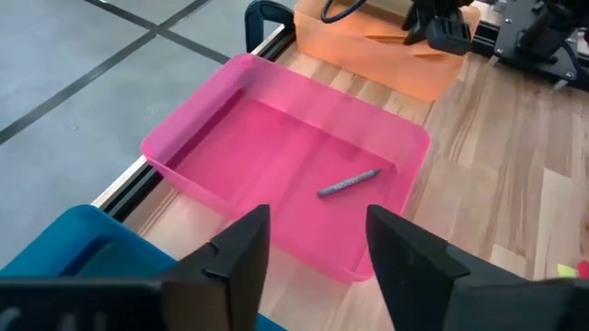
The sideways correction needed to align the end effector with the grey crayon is 4.6 centimetres right.
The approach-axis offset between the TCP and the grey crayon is 22.9 centimetres.
